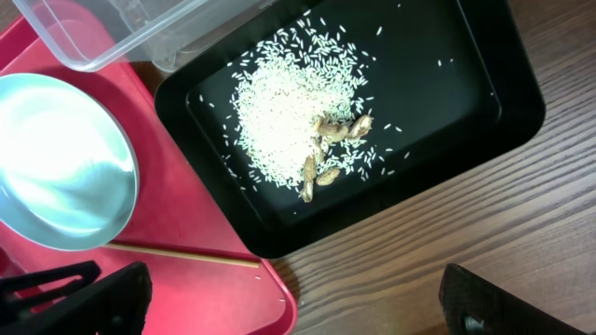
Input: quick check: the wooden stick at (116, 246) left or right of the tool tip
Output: Left
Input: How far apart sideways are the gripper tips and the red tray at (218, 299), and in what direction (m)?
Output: 0.092 m left
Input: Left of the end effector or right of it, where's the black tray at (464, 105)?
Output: Right
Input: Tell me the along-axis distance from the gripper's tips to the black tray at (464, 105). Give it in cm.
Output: 19.3 cm
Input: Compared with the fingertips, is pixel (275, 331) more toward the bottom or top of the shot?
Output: Bottom
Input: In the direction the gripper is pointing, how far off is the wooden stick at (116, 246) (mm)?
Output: 201 mm
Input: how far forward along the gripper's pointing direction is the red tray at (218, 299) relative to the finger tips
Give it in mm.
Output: 185 mm
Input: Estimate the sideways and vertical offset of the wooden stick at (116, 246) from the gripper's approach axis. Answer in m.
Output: 0.205 m left; 0.154 m down
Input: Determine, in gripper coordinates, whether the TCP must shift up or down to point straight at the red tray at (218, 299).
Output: Down
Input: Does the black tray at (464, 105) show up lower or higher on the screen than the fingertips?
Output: Higher
